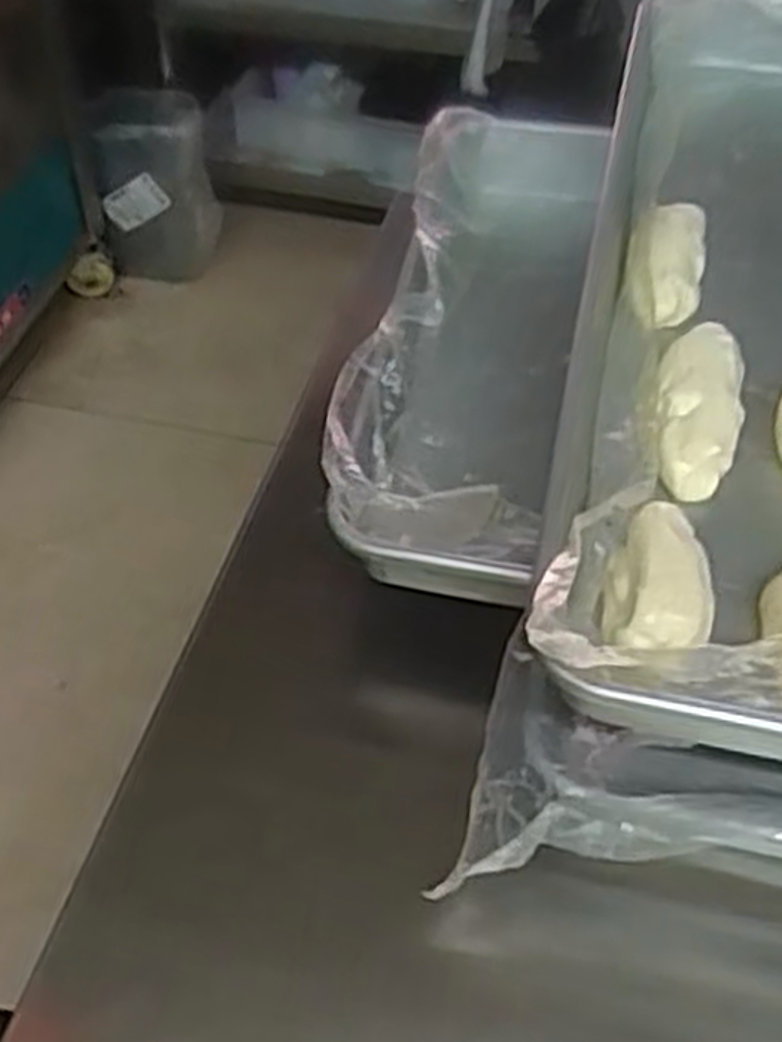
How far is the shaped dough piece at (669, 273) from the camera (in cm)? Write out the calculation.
Edge pixels: (673, 202), (656, 329)
True size ~ 7.1 cm
Size in the image = sqrt((673 - 656)**2 + (329 - 202)**2) = 128 px
Focal length ~ 1120 px
Depth = focal length * true size / size in the image = 1120 * 7.1 / 128 = 62.1 cm
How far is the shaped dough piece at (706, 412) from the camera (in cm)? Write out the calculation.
Edge pixels: (700, 322), (700, 502)
True size ~ 8.9 cm
Size in the image = 502 - 322 = 180 px
Depth = focal length * true size / size in the image = 1120 * 8.9 / 180 = 55.4 cm
